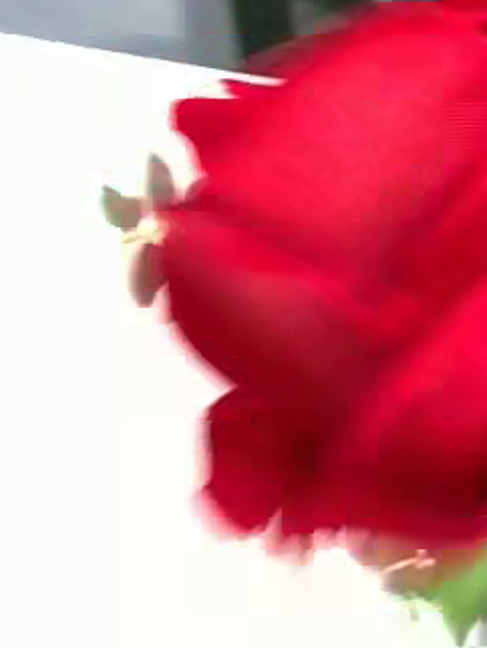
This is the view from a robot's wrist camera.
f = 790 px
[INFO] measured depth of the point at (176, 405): 22.0 in
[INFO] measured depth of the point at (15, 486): 17.7 in
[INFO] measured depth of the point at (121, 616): 19.4 in
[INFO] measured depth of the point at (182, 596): 21.0 in
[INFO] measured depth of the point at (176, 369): 22.3 in
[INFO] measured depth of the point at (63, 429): 19.0 in
